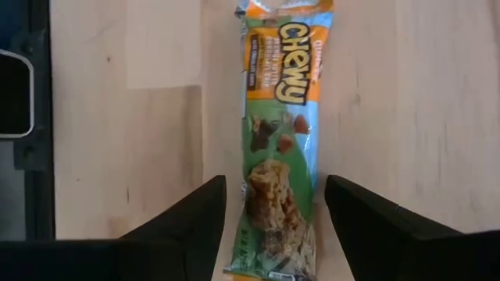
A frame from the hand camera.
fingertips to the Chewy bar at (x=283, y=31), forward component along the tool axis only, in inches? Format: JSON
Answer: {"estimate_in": 0.4}
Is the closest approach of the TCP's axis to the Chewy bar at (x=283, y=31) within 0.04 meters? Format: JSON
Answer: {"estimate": false}
